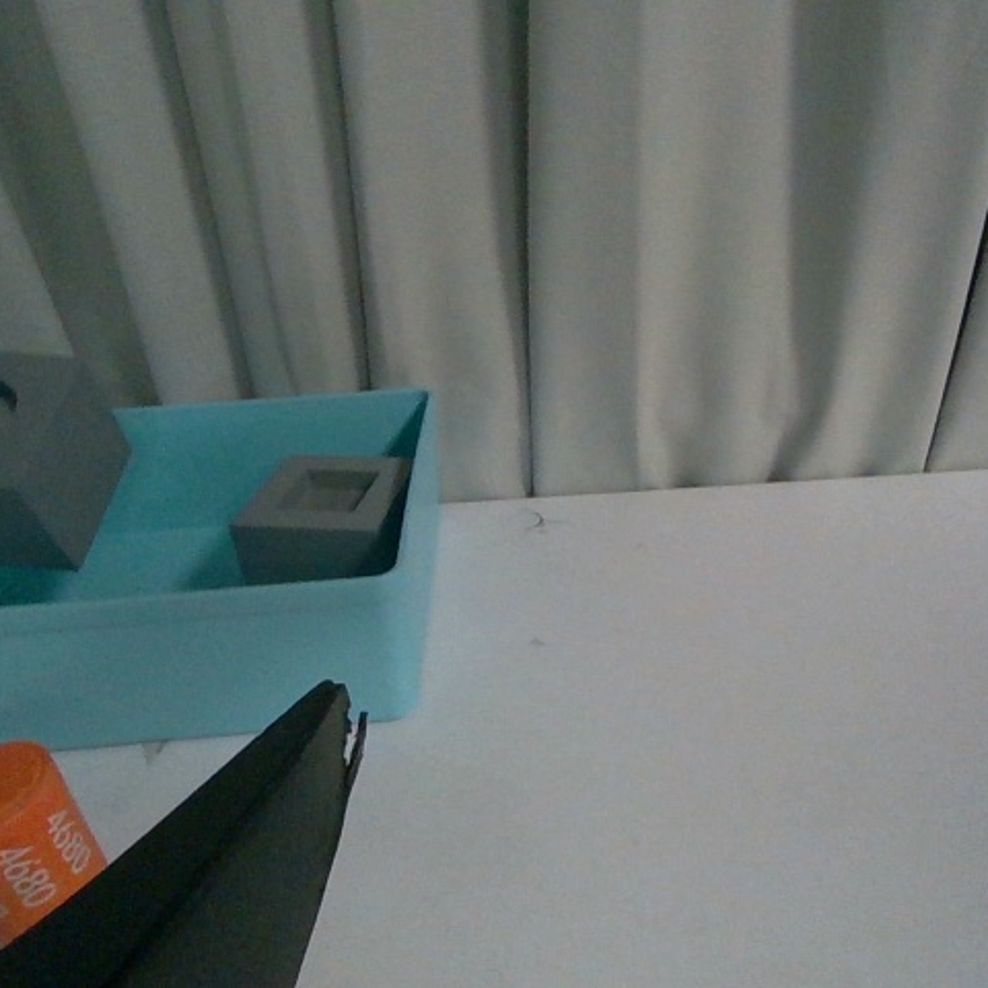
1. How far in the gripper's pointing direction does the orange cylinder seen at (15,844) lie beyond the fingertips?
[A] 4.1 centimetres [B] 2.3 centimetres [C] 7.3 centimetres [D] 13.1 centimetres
[D]
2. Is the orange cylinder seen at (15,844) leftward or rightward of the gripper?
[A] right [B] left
[B]
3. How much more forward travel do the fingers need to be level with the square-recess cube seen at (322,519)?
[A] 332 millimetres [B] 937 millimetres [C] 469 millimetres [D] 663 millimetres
[A]
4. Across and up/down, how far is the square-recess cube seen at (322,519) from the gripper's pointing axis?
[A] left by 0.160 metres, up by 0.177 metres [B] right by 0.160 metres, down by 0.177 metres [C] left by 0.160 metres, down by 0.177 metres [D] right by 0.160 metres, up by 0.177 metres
[C]
